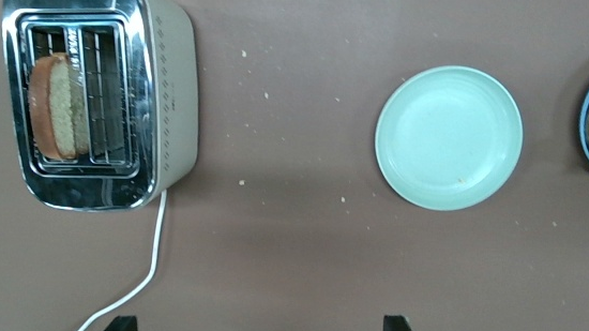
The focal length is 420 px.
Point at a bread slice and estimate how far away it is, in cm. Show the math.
Pixel: (55, 88)
Edge pixels: (50, 56), (63, 158)
Size in the image = sqrt((63 - 50)^2 + (158 - 56)^2) = 103 px
Physical size: about 9.8 cm
Distance = focal length * physical size / size in the image = 420 * 9.8 / 103 = 40.0 cm
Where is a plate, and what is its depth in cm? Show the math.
Pixel: (450, 125)
Edge pixels: (375, 138), (522, 138)
Size in the image = 522 - 375 = 147 px
Physical size: about 19.9 cm
Distance = focal length * physical size / size in the image = 420 * 19.9 / 147 = 56.9 cm
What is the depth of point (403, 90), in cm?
56.7
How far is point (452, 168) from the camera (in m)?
0.591
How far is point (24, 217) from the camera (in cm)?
65.1
